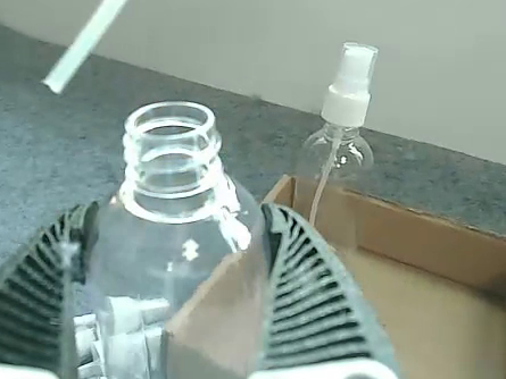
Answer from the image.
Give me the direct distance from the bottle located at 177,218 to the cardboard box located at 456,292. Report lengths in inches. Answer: 10.9 in.
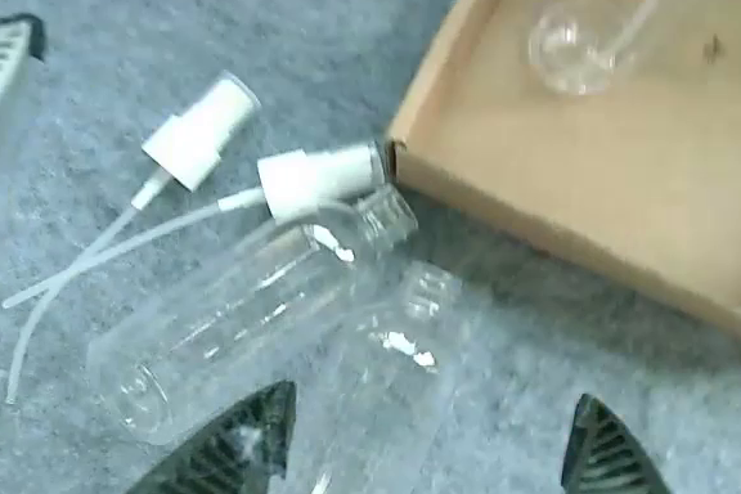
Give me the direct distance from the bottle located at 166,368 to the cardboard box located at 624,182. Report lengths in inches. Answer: 6.9 in.
